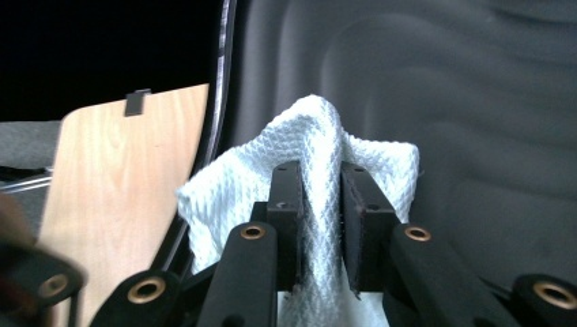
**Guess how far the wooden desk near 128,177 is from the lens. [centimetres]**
31.6 cm.

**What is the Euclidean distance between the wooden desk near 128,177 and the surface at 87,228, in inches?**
2.5 in.

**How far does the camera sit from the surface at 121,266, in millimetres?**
255 mm.

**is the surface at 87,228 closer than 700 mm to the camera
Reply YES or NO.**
YES.

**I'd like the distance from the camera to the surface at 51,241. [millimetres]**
270 mm.

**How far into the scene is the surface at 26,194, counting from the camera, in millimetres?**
1072 mm.

